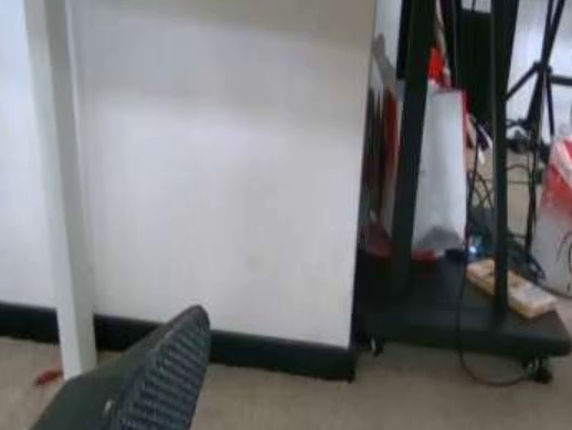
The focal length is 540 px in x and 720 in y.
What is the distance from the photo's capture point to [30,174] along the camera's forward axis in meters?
0.95

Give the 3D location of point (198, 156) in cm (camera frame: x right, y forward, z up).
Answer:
(-13.2, 89.3, 6.7)

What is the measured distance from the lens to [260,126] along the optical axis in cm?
86.7

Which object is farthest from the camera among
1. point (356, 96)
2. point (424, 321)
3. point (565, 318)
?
point (565, 318)

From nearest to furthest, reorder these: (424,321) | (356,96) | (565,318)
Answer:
(356,96) → (424,321) → (565,318)

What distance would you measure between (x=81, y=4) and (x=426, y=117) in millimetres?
600

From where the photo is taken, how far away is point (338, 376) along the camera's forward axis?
0.94 metres

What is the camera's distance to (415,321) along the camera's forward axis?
0.97 metres

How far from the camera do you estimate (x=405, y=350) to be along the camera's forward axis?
1.03 metres

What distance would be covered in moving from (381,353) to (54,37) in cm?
65.4

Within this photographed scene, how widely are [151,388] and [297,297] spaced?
0.84 metres

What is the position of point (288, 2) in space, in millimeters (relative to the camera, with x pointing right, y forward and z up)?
(9, 820, 232)

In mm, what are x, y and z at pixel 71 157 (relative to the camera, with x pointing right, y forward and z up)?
(-302, 847, 60)

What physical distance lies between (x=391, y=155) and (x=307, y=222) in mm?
297

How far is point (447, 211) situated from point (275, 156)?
0.40 metres

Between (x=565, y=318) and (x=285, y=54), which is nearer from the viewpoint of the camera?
(x=285, y=54)

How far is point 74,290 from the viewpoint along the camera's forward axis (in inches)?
34.78

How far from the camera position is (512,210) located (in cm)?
170.5

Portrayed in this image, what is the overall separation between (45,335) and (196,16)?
49.5 cm

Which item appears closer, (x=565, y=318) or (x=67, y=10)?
(x=67, y=10)

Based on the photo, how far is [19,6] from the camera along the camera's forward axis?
0.89 meters

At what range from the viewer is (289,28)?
0.83 meters

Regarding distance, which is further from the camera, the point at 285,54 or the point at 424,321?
the point at 424,321
